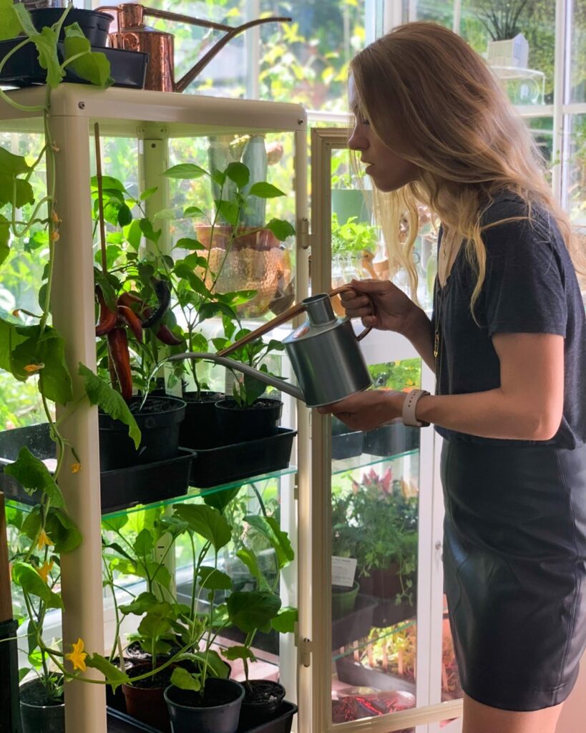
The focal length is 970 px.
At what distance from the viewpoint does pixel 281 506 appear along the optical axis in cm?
183

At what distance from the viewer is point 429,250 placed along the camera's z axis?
6.97ft

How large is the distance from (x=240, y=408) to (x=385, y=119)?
542mm

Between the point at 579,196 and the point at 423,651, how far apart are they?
148 cm

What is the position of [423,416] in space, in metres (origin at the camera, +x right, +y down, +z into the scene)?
(0.20, 0.08, 1.46)

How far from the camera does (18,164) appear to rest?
1.24 meters

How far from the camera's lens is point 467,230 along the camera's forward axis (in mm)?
1374

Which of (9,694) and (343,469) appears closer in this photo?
(9,694)

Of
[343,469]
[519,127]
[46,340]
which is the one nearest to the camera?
[46,340]

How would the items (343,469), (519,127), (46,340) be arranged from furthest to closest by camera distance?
(343,469) > (519,127) > (46,340)

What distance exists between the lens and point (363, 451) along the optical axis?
76.2 inches

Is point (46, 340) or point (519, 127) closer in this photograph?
point (46, 340)

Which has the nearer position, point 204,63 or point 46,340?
point 46,340

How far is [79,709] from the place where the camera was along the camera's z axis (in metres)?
1.37

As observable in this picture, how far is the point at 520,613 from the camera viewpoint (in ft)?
4.83

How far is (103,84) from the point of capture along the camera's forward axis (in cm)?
130

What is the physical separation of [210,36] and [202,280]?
129 centimetres

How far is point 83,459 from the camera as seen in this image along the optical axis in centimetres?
134

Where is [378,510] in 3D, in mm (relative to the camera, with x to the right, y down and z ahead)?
(176, 299, 2018)

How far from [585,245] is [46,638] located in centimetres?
169

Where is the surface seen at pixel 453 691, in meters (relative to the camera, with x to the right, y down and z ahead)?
(0.36, 0.72, 2.15)

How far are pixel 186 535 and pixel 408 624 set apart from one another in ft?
1.70

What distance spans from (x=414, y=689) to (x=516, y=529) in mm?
771
